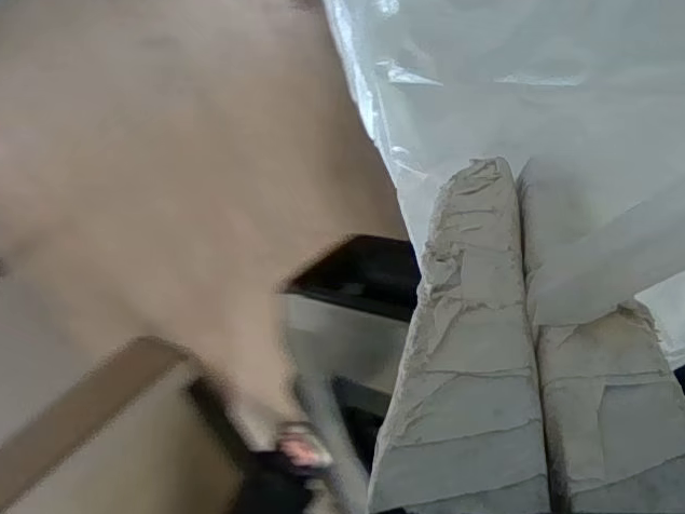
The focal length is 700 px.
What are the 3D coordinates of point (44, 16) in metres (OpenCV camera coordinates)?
(-0.467, -0.383, 1.174)

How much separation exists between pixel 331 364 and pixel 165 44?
1.920 ft

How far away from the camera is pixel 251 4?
788 mm

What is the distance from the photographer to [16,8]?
1225 millimetres

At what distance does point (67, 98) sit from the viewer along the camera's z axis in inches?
51.90

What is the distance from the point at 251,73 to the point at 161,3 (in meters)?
0.158

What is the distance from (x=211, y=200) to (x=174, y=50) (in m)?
0.271

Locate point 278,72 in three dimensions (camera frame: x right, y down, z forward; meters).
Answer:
(-0.072, -0.215, 0.828)

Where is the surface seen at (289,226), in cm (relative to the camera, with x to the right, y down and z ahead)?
(-7.2, -4.4, 102.7)

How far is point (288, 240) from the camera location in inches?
41.50

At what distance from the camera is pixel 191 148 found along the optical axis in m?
1.095

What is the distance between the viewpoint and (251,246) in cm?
115.0

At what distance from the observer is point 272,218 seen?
105.0 centimetres

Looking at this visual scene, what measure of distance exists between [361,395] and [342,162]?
0.357 meters

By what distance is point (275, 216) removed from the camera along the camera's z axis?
1.035m

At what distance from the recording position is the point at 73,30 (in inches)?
44.56
